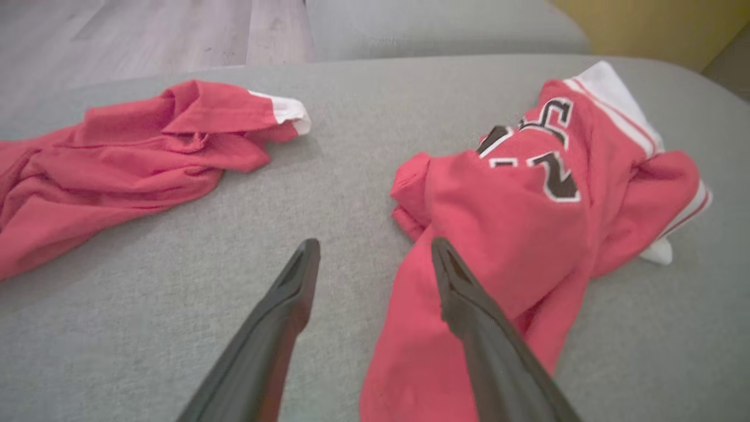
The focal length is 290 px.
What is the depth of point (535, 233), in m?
0.13
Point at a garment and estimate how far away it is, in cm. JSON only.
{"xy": [515, 216], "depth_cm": 12.7}
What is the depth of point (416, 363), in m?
0.14
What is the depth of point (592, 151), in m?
0.19
